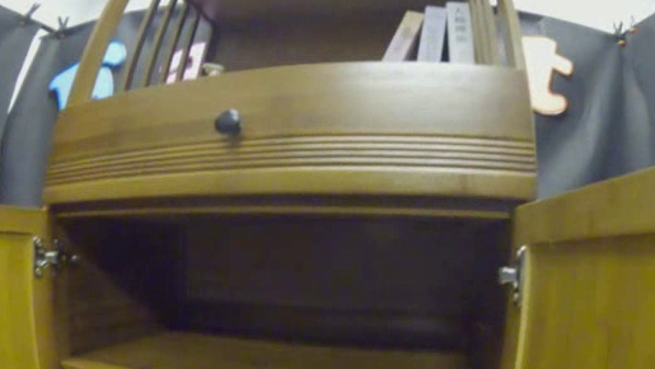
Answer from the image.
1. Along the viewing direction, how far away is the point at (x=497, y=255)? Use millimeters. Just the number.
416
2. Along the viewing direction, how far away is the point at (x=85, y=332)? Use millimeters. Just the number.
476
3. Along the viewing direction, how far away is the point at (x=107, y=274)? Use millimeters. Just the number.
545
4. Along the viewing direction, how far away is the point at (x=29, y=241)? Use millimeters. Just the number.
402
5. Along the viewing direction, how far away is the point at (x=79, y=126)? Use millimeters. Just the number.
452
